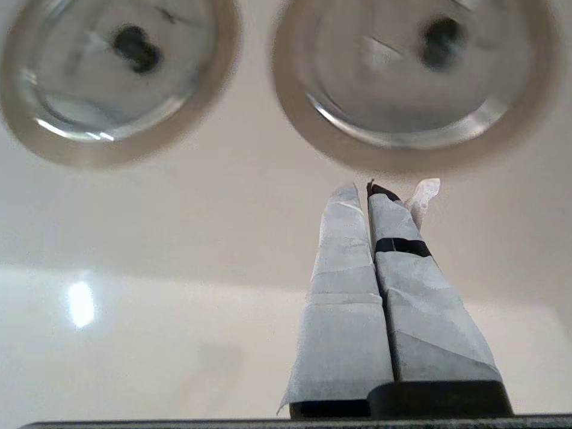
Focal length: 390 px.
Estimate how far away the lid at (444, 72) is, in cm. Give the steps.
Physical span ≈ 24.3 cm
Edges: (297, 72), (530, 72)
Span in the image = 530 - 297 = 233 px
Distance from the camera = focal length × physical span / span in the image = 390 × 24.3 / 233 = 40.7 cm
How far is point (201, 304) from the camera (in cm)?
37.7
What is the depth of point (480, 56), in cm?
40.6
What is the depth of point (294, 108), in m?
0.425
